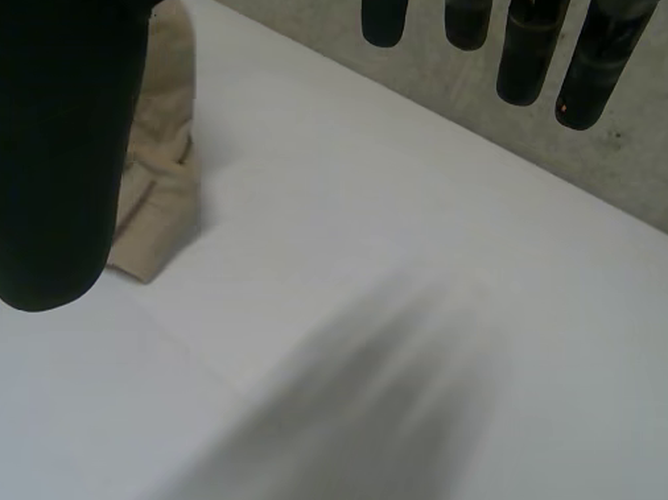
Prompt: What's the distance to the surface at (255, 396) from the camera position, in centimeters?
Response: 25.0 cm.

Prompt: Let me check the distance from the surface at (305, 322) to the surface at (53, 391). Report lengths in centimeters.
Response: Straight line: 12.8 cm.

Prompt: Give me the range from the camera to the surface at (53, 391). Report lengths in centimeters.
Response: The surface at (53, 391) sits about 22.5 cm away.

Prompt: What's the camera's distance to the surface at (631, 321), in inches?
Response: The depth is 15.9 in.

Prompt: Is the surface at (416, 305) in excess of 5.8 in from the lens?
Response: Yes

